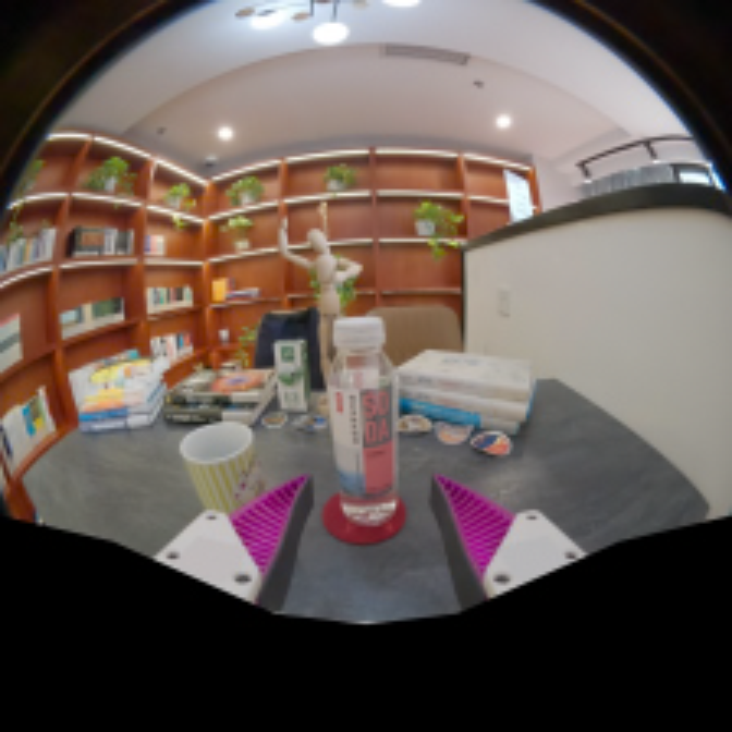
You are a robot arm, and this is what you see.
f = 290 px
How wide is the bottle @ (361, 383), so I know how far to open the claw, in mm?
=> 49 mm
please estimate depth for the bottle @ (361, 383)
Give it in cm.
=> 19.7 cm
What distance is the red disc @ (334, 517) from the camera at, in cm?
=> 25.8 cm
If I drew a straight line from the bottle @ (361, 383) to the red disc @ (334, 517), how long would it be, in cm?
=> 15.7 cm
